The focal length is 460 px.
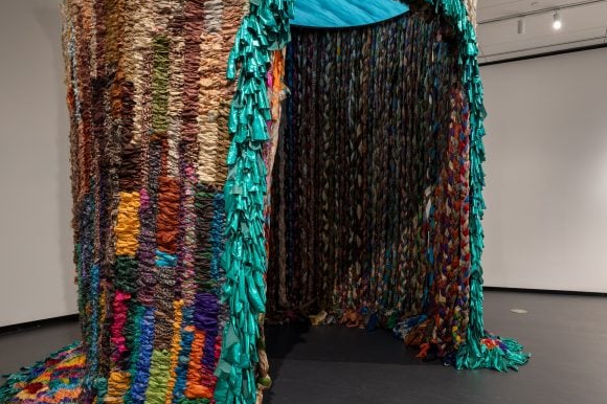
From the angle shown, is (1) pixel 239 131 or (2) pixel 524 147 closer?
(1) pixel 239 131

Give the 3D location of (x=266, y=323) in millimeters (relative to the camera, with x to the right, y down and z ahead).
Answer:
(-227, 825, 3151)

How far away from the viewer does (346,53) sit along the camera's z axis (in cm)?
300

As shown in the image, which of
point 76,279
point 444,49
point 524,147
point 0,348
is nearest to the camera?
point 76,279

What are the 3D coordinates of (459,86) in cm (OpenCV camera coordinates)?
(72, -52, 204)

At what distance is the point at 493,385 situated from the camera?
179cm

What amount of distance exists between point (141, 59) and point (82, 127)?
1.22 ft

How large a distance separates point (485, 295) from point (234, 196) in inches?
142

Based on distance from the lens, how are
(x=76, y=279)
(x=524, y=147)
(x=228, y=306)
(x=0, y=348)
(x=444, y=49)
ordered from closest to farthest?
(x=228, y=306), (x=76, y=279), (x=444, y=49), (x=0, y=348), (x=524, y=147)

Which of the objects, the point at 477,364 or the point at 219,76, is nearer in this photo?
the point at 219,76

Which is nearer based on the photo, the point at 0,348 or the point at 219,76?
the point at 219,76

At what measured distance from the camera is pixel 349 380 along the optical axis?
1957 mm

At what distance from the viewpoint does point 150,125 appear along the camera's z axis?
1465 millimetres

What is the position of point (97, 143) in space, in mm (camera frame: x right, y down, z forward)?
(-622, -175, 1602)

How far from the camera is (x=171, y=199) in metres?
1.44

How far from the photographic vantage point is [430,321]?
2.30 metres

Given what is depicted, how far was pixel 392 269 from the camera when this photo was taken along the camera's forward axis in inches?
109

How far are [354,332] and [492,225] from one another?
8.40 feet

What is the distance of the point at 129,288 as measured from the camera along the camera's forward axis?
1.47 meters

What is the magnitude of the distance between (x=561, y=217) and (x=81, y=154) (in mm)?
4185

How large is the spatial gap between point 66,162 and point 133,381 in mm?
2438

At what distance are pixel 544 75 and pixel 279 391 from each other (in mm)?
4154

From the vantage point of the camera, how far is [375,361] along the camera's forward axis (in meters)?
2.21
